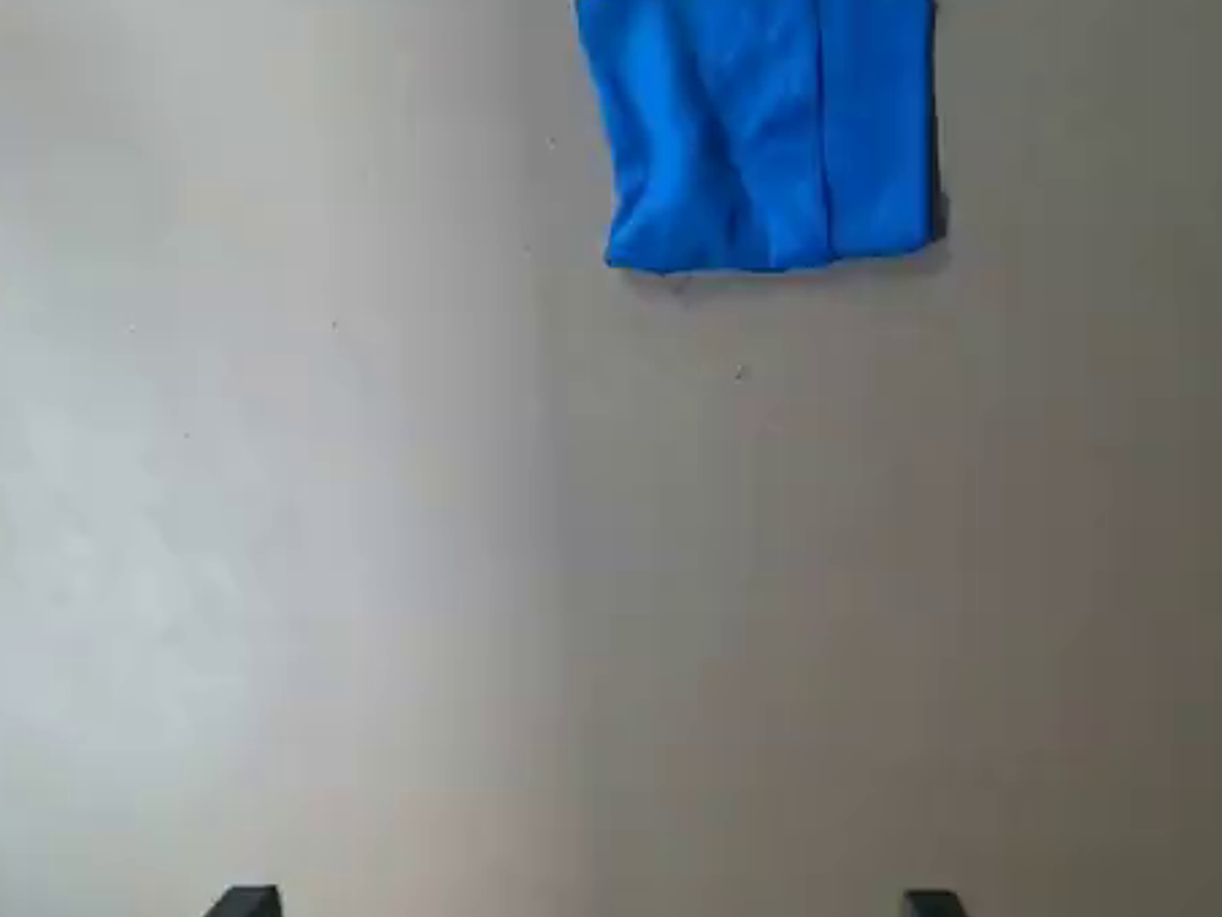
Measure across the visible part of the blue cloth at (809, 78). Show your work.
Physical size ≈ 16.7 cm
Edges: (601, 104), (931, 64)
Size in pixels = sqrt((931 - 601)^2 + (104 - 64)^2) = 332 px
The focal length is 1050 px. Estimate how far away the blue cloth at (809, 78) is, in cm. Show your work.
Distance = focal length * physical size / size in pixels = 1050 * 16.7 / 332 = 52.8 cm
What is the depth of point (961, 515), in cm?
58.1
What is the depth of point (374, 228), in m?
0.564
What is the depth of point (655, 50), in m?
0.519
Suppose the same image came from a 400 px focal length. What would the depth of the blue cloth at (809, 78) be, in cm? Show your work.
Distance = focal length * physical size / size in pixels = 400 * 16.7 / 332 = 20.1 cm
